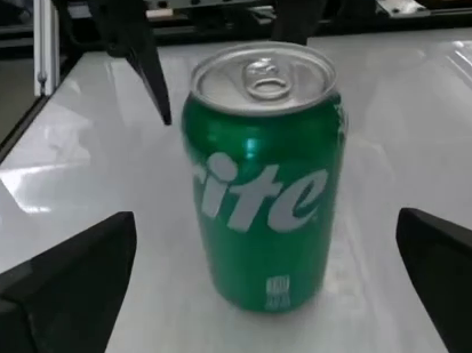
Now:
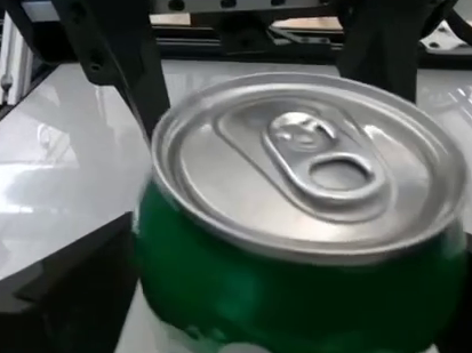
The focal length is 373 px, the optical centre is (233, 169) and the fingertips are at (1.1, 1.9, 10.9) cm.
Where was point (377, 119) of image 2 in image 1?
[297, 59]
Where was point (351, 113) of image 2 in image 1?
[285, 59]
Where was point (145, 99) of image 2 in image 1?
[149, 69]
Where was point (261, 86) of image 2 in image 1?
[238, 52]
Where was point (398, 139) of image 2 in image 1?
[308, 66]
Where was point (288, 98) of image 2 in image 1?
[253, 57]
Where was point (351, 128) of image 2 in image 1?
[284, 65]
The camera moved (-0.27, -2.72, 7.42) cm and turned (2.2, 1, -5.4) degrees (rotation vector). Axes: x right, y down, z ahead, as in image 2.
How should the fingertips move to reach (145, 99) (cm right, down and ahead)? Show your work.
Same point in image 1: (149, 69)
Lens distortion: small
Corrected for the turn = (149, 69) rotated by (-2.2, -1, 5.4) degrees = (152, 76)
Disparity in y = 76 - 99 = -23 px
Pixels from centre = 76 - 169 = -93 px
Depth = (focal length × move down - pixels from centre × move ahead) / disparity = (373 × (-2.72) - (-93) × 7.42) / (-23) = (-1014.56 - (-690.06)) / (-23) = -324.5 / (-23) = 14.1 cm
Right of the camera = (x - centre x) × depth / focal length = (145 - 233) × 14.1 / 373 = -3.3 cm
Down from the camera = (y - centre y) × depth / focal length = (99 - 169) × 14.1 / 373 = -2.6 cm
Offset = (right, down, depth) - fingertips = (-3.3, -2.6, 14.1) - (1.1, 1.9, 10.9) = (-4.4, -4.5, 3.2) cm
Between the fingers? no
